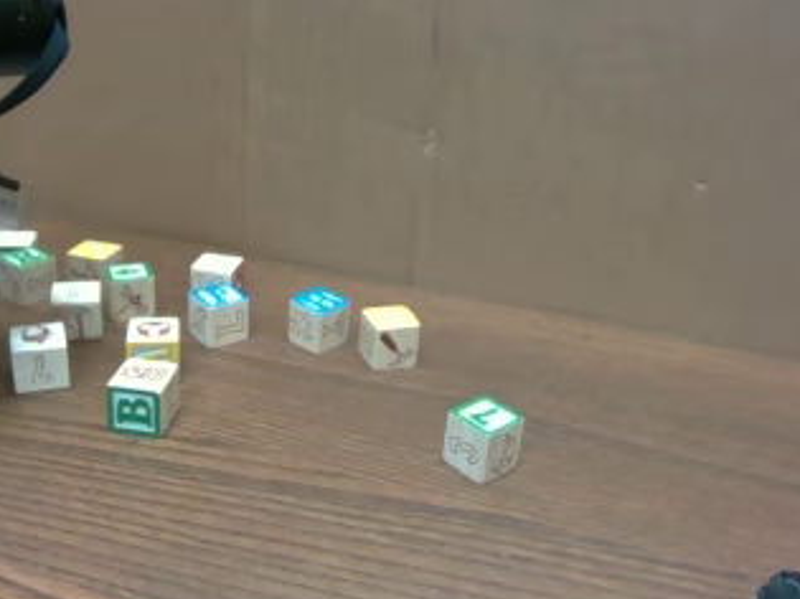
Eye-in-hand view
Listing them right to left as the camera sees them, which should I name first, the wooden cube @ [39, 341] or the small cube @ [483, 425]?
=> the small cube
To widen the gap between the teal-faced cube @ [321, 310] and the wooden cube @ [39, 341] by moving only the teal-faced cube @ [321, 310], should it be shoved left or right in the image?
=> right
If this photo were mirrored by mistake, on which side of the small cube @ [483, 425] would the teal-faced cube @ [321, 310] appear, left or right?
=> right
